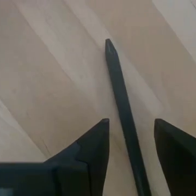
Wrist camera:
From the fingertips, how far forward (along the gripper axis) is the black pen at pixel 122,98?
1.1 in

